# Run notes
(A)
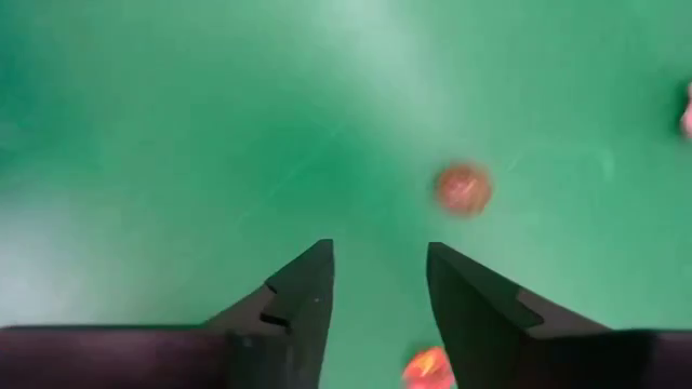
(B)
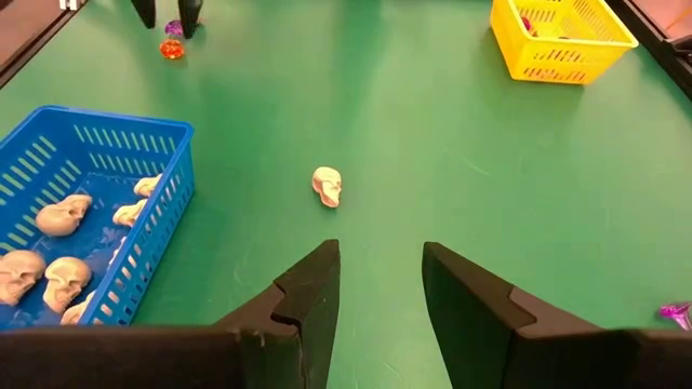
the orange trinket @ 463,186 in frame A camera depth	169 millimeters.
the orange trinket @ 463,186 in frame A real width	28 millimeters.
